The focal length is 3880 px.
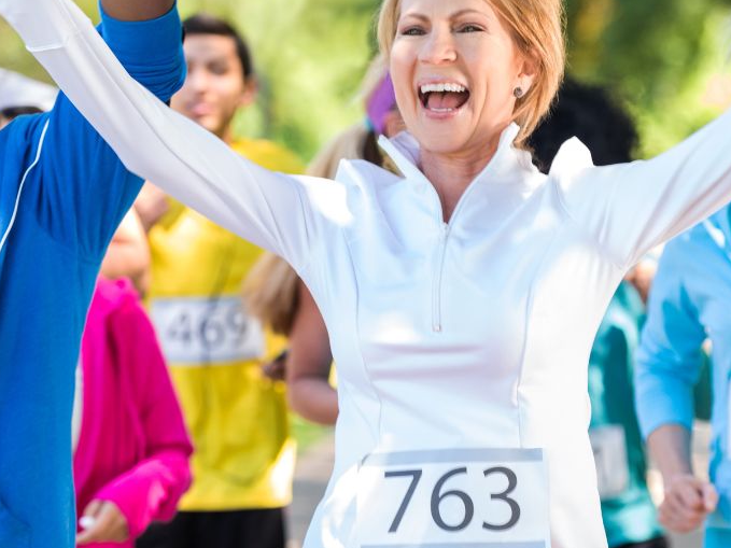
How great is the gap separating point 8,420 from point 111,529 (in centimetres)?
176

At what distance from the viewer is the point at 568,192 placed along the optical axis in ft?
19.6

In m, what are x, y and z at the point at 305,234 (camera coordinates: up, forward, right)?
(0.06, 6.08, -0.09)

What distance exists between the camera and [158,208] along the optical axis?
1132cm

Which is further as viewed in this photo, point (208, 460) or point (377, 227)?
point (208, 460)

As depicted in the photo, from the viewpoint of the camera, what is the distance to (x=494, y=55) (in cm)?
596

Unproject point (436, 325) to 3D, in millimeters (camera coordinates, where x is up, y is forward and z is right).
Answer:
(-76, 5698, 104)

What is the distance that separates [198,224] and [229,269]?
0.58ft

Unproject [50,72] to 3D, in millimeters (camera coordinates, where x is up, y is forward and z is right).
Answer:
(286, 5521, -448)

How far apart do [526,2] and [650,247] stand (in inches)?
18.2

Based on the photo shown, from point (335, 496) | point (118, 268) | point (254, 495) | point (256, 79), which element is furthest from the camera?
point (256, 79)

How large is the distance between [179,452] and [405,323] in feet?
10.1

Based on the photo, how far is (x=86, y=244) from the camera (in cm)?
646

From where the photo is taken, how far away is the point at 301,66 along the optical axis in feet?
203

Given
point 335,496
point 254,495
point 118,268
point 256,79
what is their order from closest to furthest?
1. point 335,496
2. point 118,268
3. point 254,495
4. point 256,79

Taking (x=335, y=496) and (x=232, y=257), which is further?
(x=232, y=257)

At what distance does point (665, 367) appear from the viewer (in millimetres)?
8775

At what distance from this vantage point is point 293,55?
6058 cm

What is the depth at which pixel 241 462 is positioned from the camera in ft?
36.0

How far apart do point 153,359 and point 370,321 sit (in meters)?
3.21

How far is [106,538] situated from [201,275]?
11.2ft

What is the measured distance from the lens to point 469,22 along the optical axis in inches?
235

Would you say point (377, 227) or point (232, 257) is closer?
point (377, 227)
